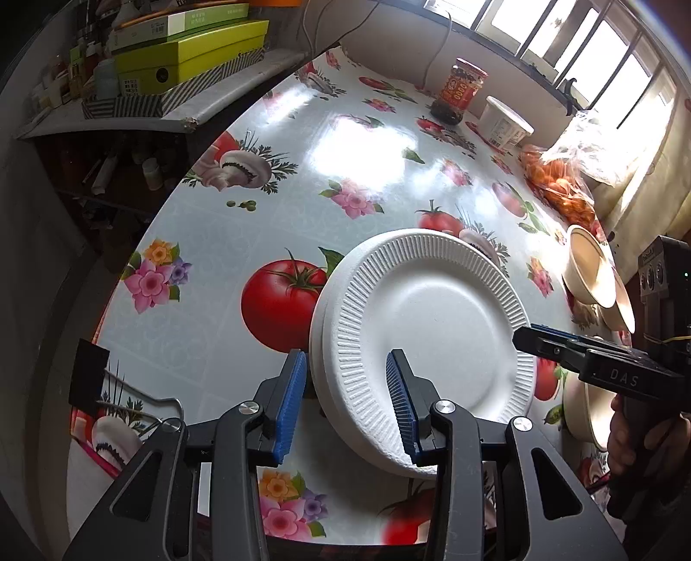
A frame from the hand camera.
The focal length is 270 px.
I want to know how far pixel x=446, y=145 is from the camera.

34.5 cm.

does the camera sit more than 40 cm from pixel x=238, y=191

No.

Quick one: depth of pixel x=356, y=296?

15.2 cm.

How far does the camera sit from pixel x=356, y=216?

22.2 cm.

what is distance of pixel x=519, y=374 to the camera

16.3 cm.

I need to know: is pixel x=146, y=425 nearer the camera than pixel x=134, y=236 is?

Yes.

